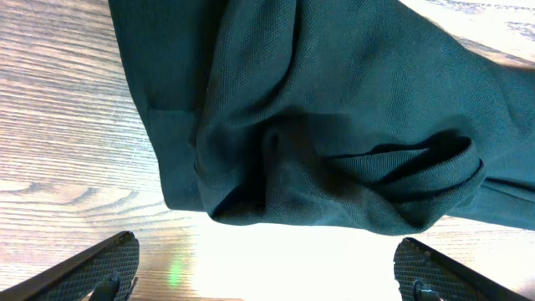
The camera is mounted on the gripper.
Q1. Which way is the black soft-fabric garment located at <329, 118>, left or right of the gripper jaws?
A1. right

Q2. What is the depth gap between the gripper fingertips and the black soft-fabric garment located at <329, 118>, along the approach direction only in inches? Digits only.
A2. 2.7

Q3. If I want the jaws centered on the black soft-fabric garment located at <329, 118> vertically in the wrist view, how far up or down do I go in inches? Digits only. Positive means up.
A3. +0.9

